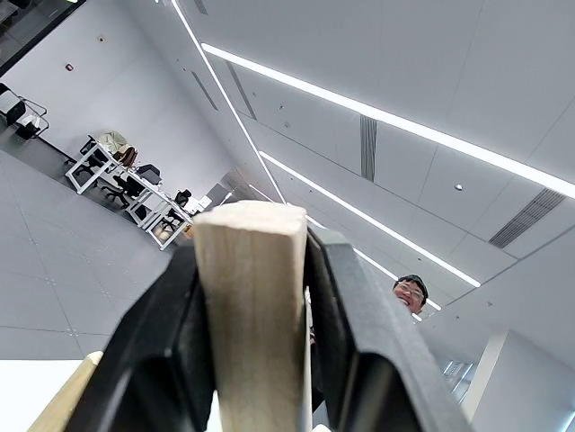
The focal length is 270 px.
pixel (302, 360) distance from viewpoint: 7.4 cm.
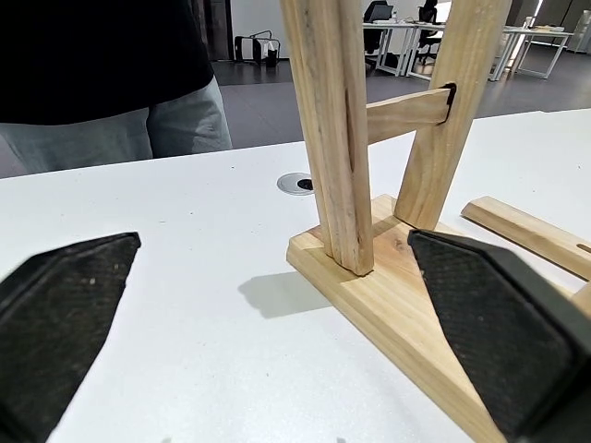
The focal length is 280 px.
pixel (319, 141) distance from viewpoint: 16.1 cm.
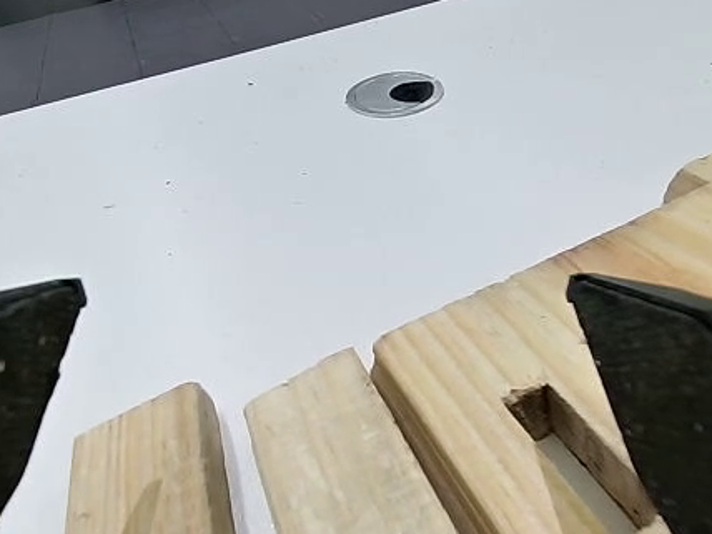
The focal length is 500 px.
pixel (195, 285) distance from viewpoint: 22.7 cm.
